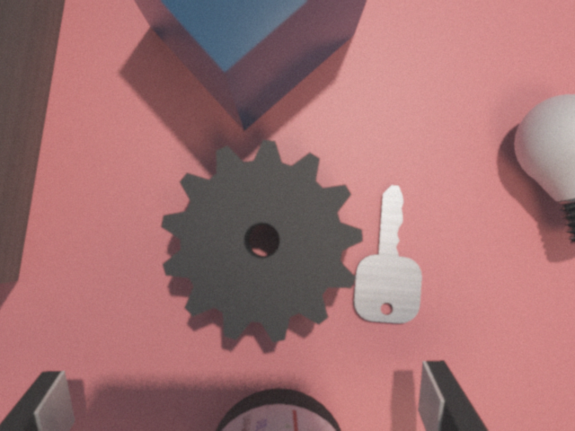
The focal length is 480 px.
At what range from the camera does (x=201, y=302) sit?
0.128 metres

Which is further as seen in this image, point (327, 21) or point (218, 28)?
point (327, 21)

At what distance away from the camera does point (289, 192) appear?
5.13 inches

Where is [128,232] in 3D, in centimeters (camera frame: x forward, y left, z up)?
(15.2, 5.0, -0.5)

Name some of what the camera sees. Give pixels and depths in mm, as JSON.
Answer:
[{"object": "gear", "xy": [228, 255], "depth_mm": 129}, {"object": "bulb", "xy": [573, 162], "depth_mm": 131}, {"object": "key", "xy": [388, 271], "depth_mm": 150}]

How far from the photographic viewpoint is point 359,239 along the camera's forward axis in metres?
0.130

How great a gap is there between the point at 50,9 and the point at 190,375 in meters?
0.121

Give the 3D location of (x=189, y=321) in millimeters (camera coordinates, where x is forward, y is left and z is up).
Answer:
(151, 31, -33)

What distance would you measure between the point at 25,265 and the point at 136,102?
0.062 metres

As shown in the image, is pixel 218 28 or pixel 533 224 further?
pixel 533 224

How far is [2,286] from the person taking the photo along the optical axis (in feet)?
0.495

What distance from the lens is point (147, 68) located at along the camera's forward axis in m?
0.155

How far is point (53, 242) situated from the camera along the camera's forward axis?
0.152m

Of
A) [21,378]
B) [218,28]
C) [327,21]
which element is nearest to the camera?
[218,28]

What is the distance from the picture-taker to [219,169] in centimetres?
13.0

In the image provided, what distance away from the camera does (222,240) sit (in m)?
0.129

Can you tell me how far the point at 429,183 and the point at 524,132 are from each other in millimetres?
31

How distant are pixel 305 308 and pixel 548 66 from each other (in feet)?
0.372
